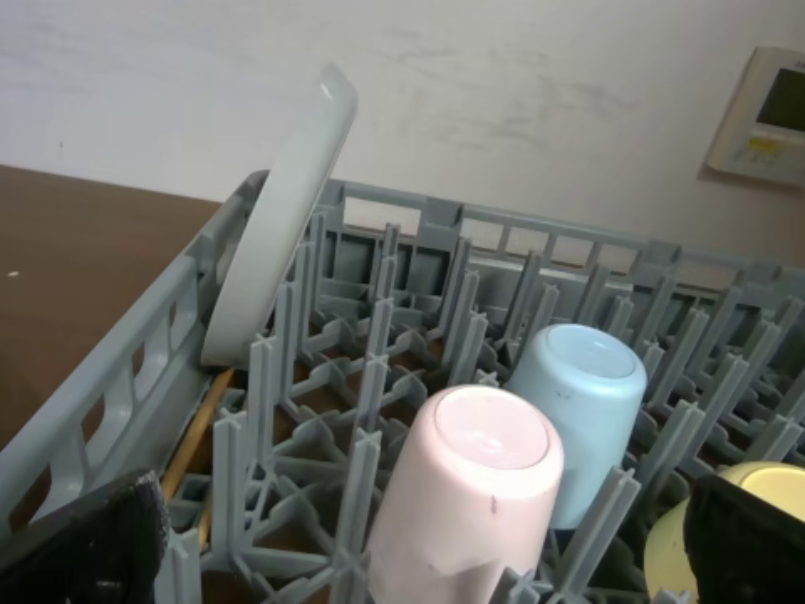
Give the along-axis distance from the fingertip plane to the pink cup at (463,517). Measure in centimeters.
6.6

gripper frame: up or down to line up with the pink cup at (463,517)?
down

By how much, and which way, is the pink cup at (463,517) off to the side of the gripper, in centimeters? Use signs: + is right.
1.4

